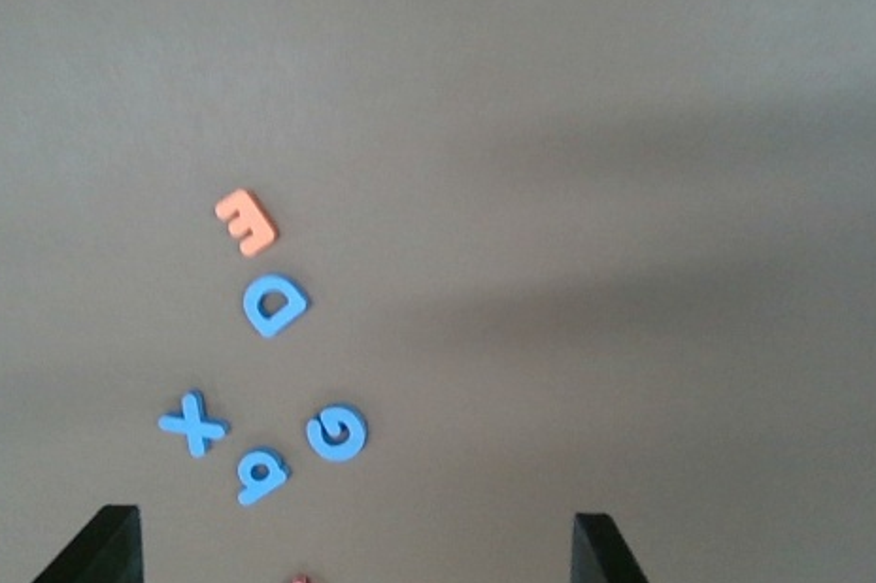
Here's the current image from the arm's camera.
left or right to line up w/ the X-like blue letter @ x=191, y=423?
left
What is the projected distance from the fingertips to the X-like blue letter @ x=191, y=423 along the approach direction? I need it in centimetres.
24.8
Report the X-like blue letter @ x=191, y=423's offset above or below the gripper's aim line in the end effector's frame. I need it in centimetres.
down: 4.7
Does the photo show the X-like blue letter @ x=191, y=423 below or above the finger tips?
above
